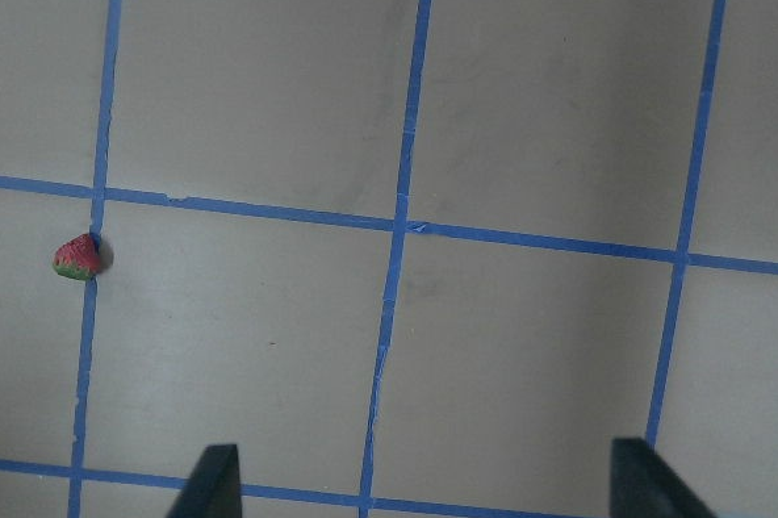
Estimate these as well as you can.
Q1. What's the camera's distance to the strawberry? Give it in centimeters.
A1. ~47 centimetres

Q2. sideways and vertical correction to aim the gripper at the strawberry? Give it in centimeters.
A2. left: 24 centimetres, up: 1 centimetre

